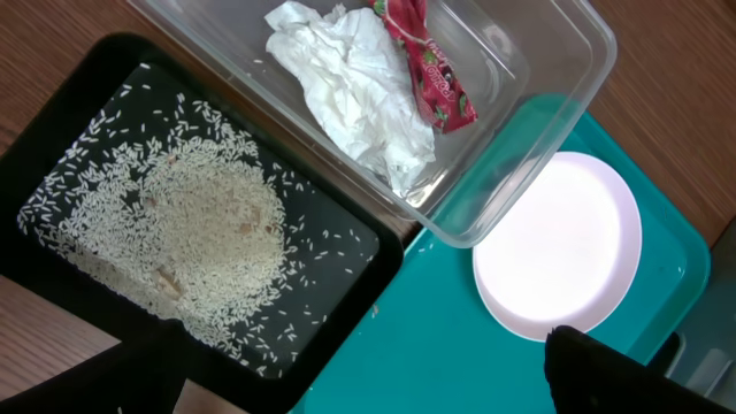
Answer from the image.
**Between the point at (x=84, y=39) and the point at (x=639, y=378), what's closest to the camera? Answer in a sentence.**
From the camera's viewpoint, the closer of the point at (x=84, y=39) and the point at (x=639, y=378) is the point at (x=639, y=378).

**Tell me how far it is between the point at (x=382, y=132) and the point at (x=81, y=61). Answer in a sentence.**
The straight-line distance between the point at (x=382, y=132) and the point at (x=81, y=61) is 23.6 cm.

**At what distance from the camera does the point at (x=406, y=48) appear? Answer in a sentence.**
The estimated depth of the point at (x=406, y=48) from the camera is 29.2 cm.

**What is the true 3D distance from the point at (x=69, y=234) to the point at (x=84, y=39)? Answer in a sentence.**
Taking depth into account, the point at (x=69, y=234) and the point at (x=84, y=39) are 15.0 cm apart.

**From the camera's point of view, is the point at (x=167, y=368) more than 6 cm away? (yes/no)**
yes

